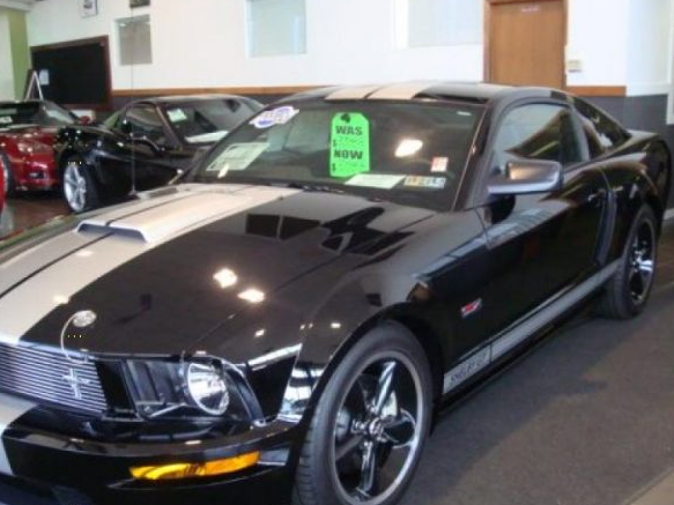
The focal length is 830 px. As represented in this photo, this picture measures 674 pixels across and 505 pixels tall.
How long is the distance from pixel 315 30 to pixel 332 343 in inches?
322

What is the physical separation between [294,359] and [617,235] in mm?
2557

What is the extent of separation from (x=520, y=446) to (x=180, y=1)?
985 cm

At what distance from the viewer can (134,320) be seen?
220 centimetres

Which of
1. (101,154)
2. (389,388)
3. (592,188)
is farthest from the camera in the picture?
(101,154)

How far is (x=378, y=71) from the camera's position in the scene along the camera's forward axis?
9.31 metres

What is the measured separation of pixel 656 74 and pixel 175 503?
22.5 ft

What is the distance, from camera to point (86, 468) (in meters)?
2.03

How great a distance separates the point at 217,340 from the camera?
212 cm

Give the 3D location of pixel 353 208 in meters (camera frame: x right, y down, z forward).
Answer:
(0.06, -0.15, 2.92)

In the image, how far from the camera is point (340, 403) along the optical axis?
228 centimetres

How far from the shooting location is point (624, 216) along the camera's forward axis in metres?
4.23

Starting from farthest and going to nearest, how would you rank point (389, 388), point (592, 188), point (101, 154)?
point (101, 154)
point (592, 188)
point (389, 388)

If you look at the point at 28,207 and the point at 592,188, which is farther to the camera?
the point at 28,207

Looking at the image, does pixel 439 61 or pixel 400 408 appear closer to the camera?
pixel 400 408

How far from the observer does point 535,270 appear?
3327 millimetres

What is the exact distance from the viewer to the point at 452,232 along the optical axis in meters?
2.82

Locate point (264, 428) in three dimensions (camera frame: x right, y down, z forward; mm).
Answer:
(-187, 451, 2112)

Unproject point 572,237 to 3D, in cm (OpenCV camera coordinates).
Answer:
(102, -6, 365)

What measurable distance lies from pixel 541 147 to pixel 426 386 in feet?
4.84

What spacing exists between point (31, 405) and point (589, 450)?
2.00 meters

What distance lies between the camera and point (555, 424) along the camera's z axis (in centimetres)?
333
